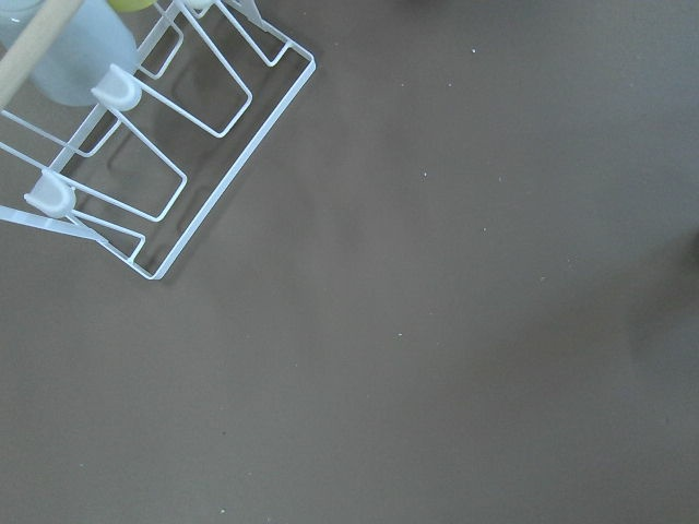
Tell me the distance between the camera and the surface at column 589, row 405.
400 mm

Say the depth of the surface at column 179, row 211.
430 mm

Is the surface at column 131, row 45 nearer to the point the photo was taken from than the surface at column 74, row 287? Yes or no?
yes

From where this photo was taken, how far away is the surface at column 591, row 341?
403 mm

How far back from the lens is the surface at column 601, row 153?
411 mm

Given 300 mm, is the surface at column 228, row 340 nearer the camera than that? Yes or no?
no

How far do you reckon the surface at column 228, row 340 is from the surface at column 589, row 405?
294 mm

